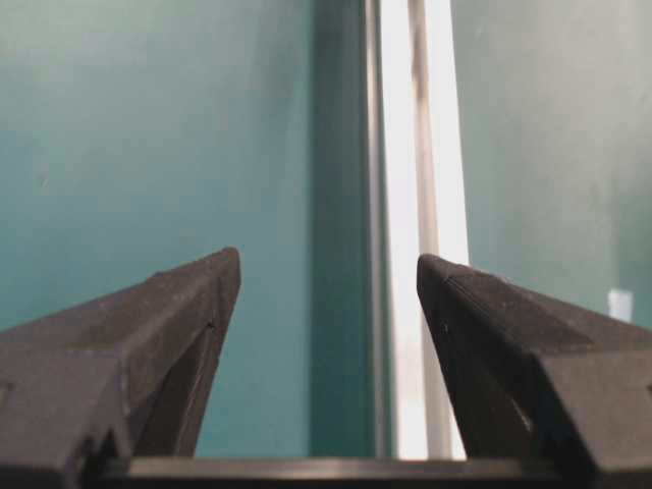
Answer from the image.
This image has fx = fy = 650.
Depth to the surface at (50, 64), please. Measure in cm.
25.0 cm
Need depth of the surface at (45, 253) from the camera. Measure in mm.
225 mm
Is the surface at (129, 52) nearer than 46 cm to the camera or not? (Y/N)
Y
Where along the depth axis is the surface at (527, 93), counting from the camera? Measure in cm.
29.6 cm
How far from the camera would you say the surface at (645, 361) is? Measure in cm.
9.1 cm
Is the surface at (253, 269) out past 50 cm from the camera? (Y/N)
N
